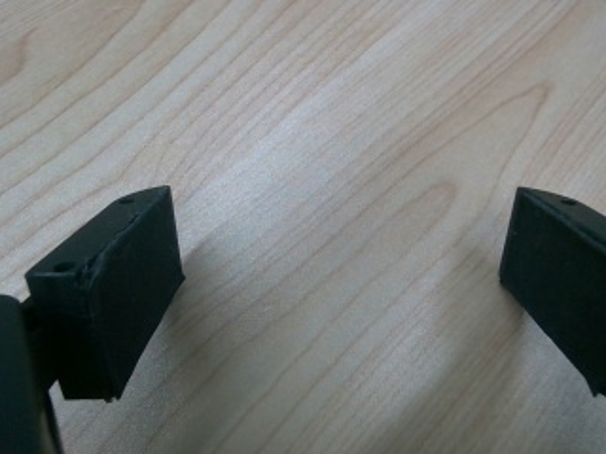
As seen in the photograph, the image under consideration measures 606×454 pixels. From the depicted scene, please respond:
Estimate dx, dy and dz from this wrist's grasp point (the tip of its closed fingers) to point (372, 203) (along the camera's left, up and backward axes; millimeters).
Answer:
(-11, 2, -4)

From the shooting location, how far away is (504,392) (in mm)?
93

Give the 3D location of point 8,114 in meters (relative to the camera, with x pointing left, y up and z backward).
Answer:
(0.087, 0.033, -0.124)

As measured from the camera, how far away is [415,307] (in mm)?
101

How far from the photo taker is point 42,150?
11.9cm

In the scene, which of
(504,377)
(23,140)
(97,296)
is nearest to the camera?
(97,296)

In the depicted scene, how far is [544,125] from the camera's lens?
0.397ft

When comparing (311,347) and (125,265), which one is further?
(311,347)

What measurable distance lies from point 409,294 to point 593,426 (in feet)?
0.163

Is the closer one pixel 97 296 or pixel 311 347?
pixel 97 296

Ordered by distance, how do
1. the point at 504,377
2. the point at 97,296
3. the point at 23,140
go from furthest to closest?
the point at 23,140, the point at 504,377, the point at 97,296

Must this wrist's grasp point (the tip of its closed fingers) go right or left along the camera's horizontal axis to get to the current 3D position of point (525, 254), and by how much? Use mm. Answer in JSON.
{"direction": "right", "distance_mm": 39}

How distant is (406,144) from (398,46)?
0.038m

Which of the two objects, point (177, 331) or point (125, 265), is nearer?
point (125, 265)

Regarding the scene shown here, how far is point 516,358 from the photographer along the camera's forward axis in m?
0.096

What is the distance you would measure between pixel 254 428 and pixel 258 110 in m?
0.086

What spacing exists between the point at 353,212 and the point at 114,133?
2.86 inches

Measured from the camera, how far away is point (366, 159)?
0.116 meters

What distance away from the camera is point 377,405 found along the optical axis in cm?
9.2

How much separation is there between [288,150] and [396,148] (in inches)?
1.22

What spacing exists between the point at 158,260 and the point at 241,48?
82mm

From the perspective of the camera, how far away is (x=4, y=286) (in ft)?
0.341

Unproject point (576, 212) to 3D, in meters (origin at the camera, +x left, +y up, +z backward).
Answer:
(-0.052, 0.003, -0.077)

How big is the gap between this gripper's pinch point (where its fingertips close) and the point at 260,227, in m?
0.020

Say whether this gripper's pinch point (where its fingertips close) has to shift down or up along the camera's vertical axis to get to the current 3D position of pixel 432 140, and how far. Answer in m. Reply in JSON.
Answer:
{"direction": "up", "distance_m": 0.021}

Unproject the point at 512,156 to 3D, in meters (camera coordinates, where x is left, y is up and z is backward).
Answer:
(-0.061, 0.021, -0.117)

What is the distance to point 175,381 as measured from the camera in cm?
9.5
